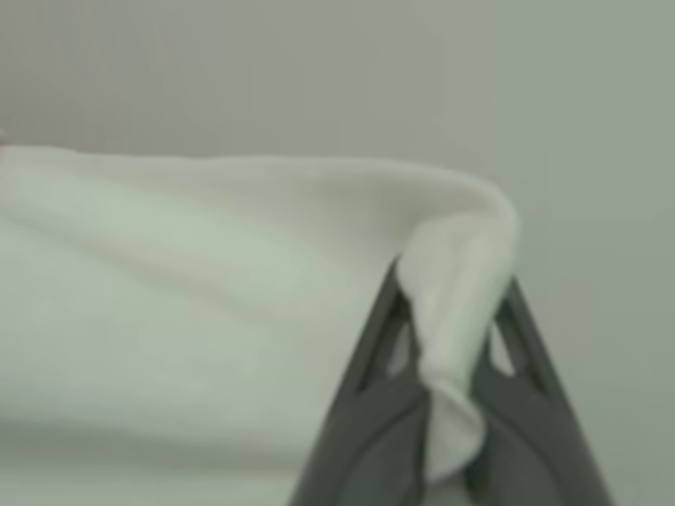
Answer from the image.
Q1. The spot at pixel <647, 431> — depth?
A1. 30.2 centimetres

Q2. Depth to the spot at pixel <547, 227>, please.
A2. 26.8 centimetres

Q3. How far is the spot at pixel <621, 7> from where the picture was taken?
A3. 23.0 centimetres

Q4. How far off is the spot at pixel <647, 431> from the spot at pixel <493, 101>?
A4. 14.8 centimetres

Q5. Estimate how far from the lens the spot at pixel <462, 22> is.
A5. 24.0 centimetres

Q6. Is the separation between the spot at pixel <615, 176> and the camera under 10 centimetres?
A6. no

